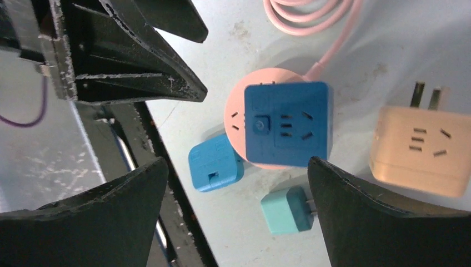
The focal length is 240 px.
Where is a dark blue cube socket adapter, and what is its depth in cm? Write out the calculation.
Pixel: (216, 164)
Edges: (206, 141), (223, 186)
Apparent span = √((223 − 206)² + (186 − 141)²) = 48 px
Physical span ≈ 5.6 cm
Depth = focal length × physical span / apparent span = 240 × 5.6 / 48 = 28.0 cm
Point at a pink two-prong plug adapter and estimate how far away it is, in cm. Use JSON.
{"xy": [421, 148], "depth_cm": 16.6}
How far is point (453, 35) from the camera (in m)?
0.19
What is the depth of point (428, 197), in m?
0.21
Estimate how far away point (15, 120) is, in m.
0.48
